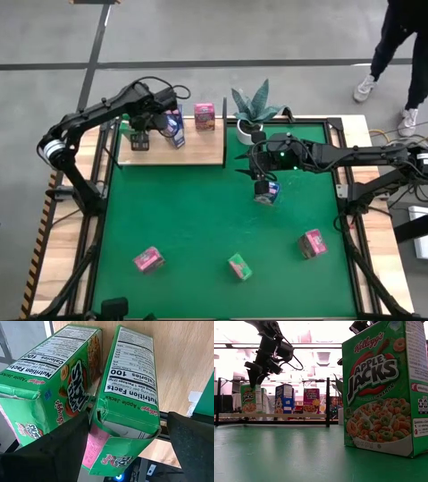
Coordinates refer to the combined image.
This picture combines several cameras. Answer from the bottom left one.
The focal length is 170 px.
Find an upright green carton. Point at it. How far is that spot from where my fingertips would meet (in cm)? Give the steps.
Where the fingertips would meet: at (128, 418), depth ~ 11.0 cm
Upright green carton: at (130, 387), depth ~ 10.6 cm
Forward = object depth - fingertip depth = 10.6 - 11.0 = -0.4 cm
Right of the fingertips ~ 0.1 cm
Down from the fingertips ~ -2.0 cm
Total distance = sqrt(forward**2 + right**2 + down**2) = sqrt((-0.4)**2 + 0.1**2 + (-2.0)**2) = 2.0 cm
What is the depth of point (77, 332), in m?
0.17
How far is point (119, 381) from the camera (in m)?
0.11
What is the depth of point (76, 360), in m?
0.14
